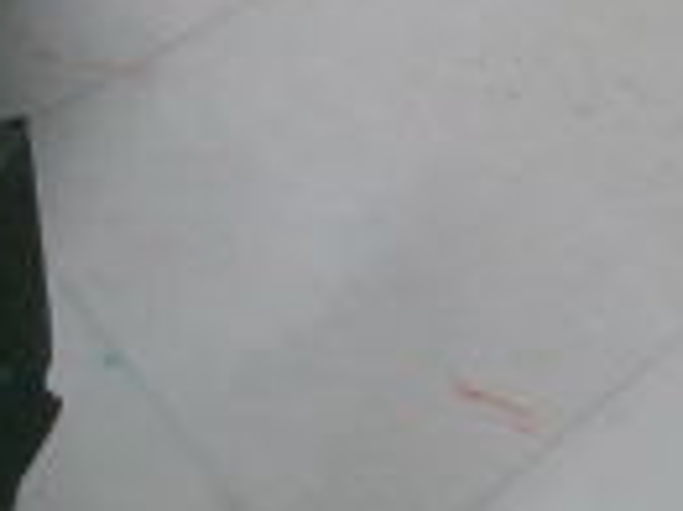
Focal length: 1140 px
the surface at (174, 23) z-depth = 19.6cm
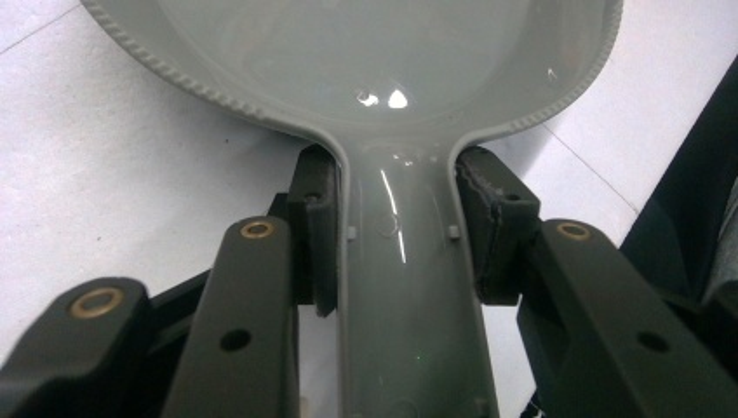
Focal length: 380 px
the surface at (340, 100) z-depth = 12.0cm
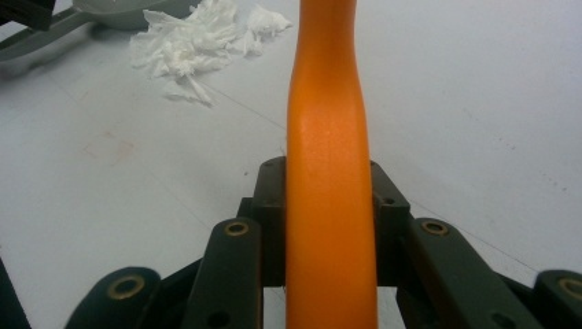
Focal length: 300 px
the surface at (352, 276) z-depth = 6.9cm
